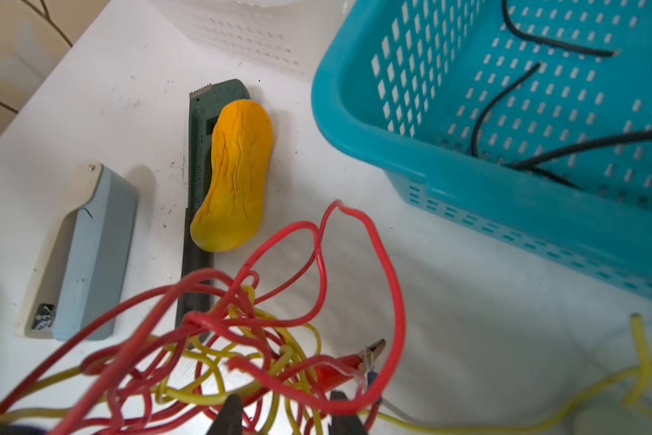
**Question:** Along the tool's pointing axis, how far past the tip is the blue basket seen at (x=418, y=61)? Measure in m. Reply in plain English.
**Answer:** Roughly 0.135 m ahead of the tips.

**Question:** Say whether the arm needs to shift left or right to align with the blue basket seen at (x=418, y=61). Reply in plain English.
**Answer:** The blue basket seen at (x=418, y=61)? right.

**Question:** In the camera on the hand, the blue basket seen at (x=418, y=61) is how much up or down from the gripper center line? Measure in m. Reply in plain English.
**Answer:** Go 0.103 m up.

